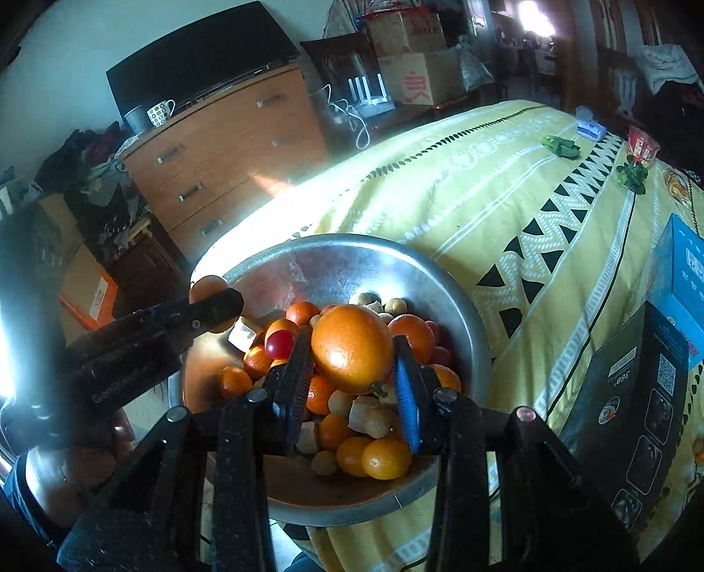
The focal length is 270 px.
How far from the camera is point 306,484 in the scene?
0.570ft

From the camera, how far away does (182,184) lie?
2.767 ft

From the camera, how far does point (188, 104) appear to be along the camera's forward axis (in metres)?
0.73

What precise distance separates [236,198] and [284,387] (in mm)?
1074

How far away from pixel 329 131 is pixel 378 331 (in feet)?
4.12

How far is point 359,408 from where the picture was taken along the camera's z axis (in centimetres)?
19.7

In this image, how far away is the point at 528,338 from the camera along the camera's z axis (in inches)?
9.36

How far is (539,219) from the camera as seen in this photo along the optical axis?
0.35 m

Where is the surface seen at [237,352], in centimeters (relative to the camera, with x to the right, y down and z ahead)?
(-12.2, 8.0, 27.5)

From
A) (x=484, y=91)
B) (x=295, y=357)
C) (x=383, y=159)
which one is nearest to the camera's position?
(x=295, y=357)

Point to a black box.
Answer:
(634, 396)

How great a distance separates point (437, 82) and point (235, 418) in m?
1.64

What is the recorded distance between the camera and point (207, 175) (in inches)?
34.73

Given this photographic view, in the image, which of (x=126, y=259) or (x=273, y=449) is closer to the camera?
(x=273, y=449)

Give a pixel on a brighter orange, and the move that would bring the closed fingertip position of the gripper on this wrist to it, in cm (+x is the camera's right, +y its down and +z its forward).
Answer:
[352, 348], offset (0.1, -1.1, -3.1)

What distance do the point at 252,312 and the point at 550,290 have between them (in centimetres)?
36.8

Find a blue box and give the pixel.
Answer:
(680, 282)

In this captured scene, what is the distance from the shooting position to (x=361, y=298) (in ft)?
1.00

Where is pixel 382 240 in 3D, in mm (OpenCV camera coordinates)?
(38, -44, 298)
